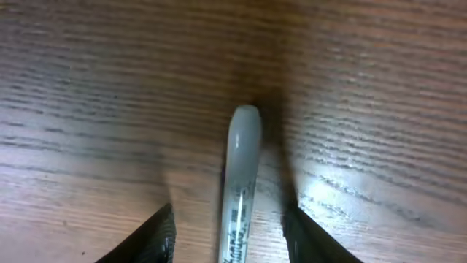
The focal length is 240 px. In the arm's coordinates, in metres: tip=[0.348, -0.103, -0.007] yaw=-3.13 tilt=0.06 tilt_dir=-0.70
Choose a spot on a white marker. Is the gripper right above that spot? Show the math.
White marker: pixel (244, 143)
Where the gripper would land: (230, 217)
Offset right in the image ≈ 0.004 m
Offset up in the image ≈ 0.036 m
Image right, in the arm's axes = (cos(yaw), sin(yaw)) = (cos(-3.13), sin(-3.13)) = (-1.000, -0.012)
Image up, in the arm's axes = (-sin(yaw), cos(yaw)) = (0.012, -1.000)
Move = offset right * image right + offset up * image up = 0.004 * (-1.000, -0.012) + 0.036 * (0.012, -1.000) = (-0.004, -0.036) m
New position = tip + move = (0.348, -0.103) + (-0.004, -0.036) = (0.344, -0.139) m
Length of the move = sqrt((-0.004)^2 + (-0.036)^2) = 0.036 m
Lined up (within 0.02 m)? 0.036 >= 0.02, so no
